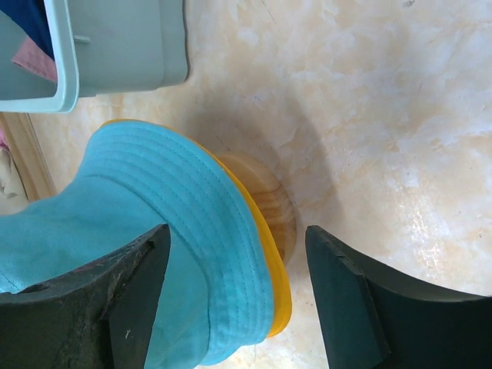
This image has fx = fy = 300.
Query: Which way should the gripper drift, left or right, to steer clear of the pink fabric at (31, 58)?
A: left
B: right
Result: B
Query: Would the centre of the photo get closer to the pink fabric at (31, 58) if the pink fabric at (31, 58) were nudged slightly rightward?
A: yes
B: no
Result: A
